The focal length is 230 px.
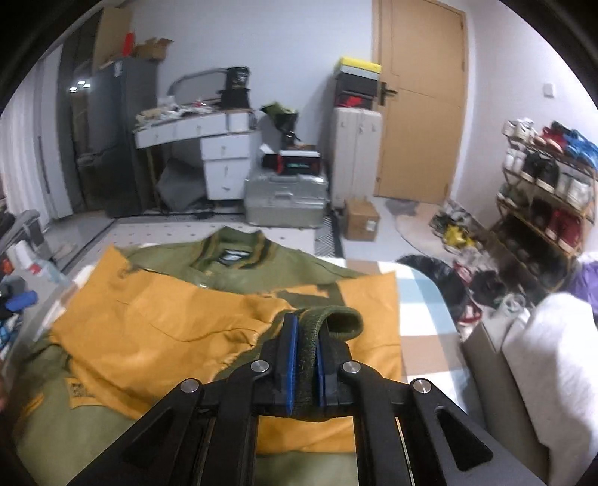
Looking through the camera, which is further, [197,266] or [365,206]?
[365,206]

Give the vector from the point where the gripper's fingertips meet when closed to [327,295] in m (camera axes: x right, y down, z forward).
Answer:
(0.026, 0.011, 0.157)

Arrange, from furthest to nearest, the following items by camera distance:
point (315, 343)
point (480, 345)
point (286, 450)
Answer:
point (480, 345)
point (286, 450)
point (315, 343)

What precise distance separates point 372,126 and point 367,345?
1.263 metres

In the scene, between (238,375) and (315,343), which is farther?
(315,343)

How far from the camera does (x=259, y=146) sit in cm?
147.6

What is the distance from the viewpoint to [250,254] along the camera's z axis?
1.337ft

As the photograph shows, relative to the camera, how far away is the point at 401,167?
1681 mm

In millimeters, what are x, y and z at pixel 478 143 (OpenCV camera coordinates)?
(1397, -923, 1274)

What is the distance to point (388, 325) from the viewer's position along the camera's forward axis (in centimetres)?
24.6

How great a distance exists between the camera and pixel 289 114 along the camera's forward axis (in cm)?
134.7

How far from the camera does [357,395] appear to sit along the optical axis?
6.8 cm

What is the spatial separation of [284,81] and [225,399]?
6.276 ft

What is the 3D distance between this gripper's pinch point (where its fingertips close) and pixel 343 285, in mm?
179

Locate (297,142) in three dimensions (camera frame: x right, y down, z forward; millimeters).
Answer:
(-59, -884, 1601)

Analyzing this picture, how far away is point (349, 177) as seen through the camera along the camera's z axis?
1.332m

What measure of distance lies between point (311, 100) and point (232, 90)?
0.619 meters

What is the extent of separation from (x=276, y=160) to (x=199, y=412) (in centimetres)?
132.0

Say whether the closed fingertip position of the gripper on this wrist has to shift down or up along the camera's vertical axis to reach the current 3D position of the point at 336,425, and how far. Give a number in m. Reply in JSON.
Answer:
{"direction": "down", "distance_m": 0.113}

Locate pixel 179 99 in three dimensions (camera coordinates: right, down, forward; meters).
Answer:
(-1.069, -1.349, 1.379)

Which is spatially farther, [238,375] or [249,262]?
[249,262]

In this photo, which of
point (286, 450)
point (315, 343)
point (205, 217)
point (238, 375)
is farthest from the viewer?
point (205, 217)

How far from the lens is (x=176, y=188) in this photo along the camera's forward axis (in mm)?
1519

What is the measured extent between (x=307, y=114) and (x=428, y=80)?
1.050m

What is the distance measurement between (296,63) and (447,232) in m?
1.649

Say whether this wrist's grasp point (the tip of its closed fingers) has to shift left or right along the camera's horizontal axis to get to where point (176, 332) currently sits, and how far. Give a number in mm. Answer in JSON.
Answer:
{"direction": "left", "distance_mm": 172}

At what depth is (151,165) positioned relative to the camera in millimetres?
1451
